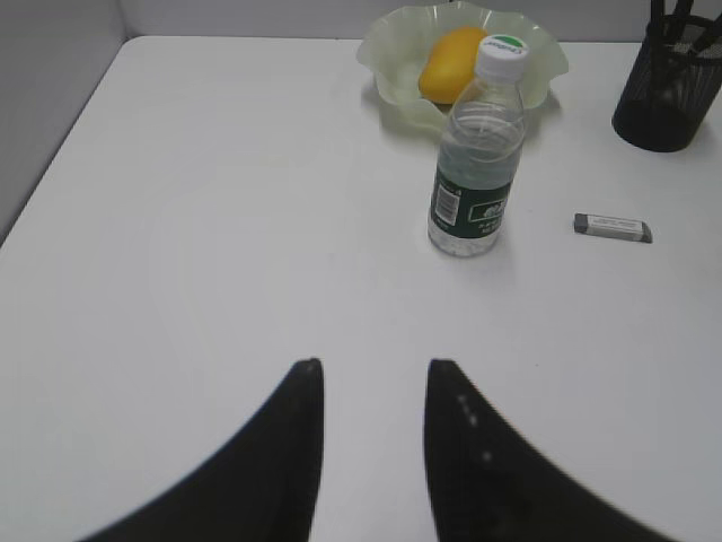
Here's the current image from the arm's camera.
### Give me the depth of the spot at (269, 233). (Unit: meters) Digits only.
0.472

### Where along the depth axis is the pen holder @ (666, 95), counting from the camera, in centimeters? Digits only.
50.5

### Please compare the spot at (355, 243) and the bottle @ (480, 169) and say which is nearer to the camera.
bottle @ (480, 169)

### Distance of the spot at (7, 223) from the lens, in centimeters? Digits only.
47.0

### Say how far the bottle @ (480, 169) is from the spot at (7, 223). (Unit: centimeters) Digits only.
39.0

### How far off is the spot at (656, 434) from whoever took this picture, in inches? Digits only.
14.1

